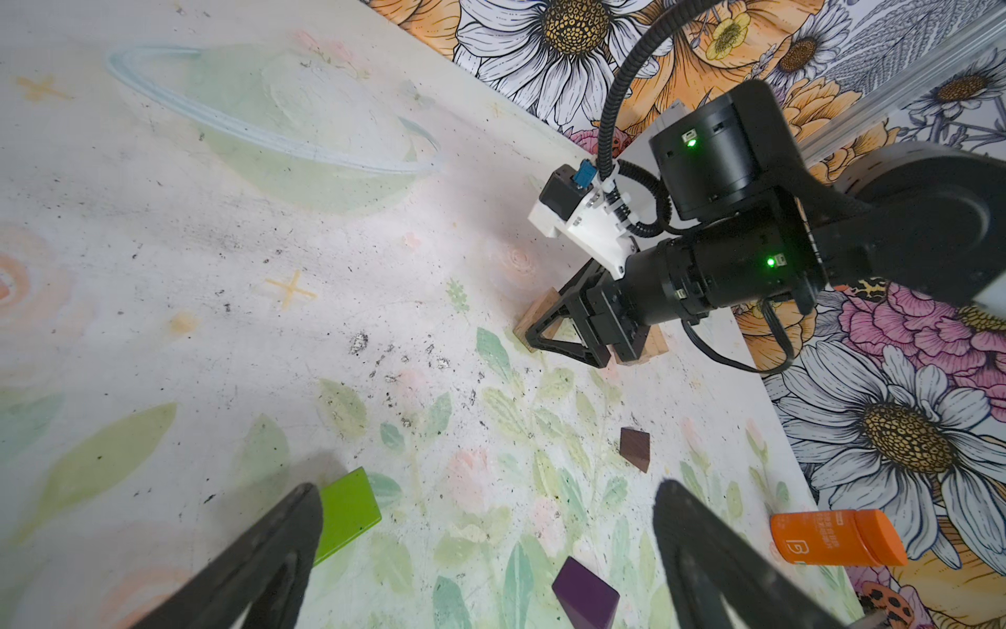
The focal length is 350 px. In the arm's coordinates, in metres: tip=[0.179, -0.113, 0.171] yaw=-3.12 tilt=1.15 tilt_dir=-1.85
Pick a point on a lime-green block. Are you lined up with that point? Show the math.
Lime-green block: at (349, 509)
Going straight down, the gripper lands at: (348, 535)
Gap right in the image: about -0.003 m
Gap up in the image: about 0.011 m
Image right, in the arm's axes = (cos(yaw), sin(yaw)) = (cos(-3.12), sin(-3.12)) = (-1.000, -0.022)
Image up, in the arm's axes = (-sin(yaw), cos(yaw)) = (0.022, -1.000)
Move = gap right * image right + gap up * image up = -0.003 * (-1.000, -0.022) + 0.011 * (0.022, -1.000) = (0.003, -0.011) m
Target = tip + move = (0.179, -0.113) + (0.003, -0.011) = (0.182, -0.124) m
Length of the move = sqrt(0.003^2 + (-0.011)^2) = 0.011 m
Lined up (within 0.02 m)? 0.011 < 0.02, so yes
